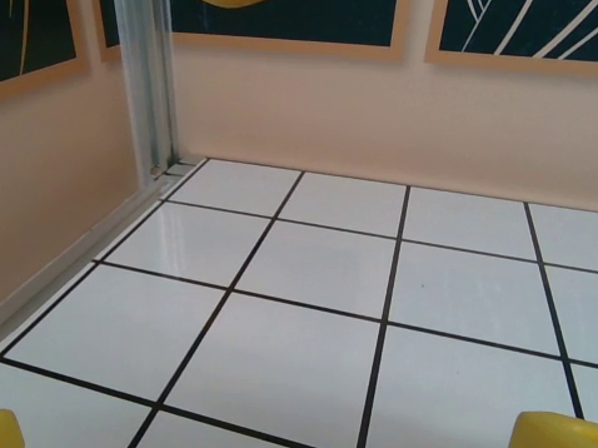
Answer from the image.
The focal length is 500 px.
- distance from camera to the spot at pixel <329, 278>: 33.6 centimetres.
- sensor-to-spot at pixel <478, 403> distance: 24.9 centimetres.
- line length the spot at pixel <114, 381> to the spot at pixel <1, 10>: 27.1 centimetres.
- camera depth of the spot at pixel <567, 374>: 27.0 centimetres.
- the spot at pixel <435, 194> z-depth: 45.5 centimetres.
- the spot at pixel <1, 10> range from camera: 33.6 centimetres.
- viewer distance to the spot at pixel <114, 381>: 24.6 centimetres.
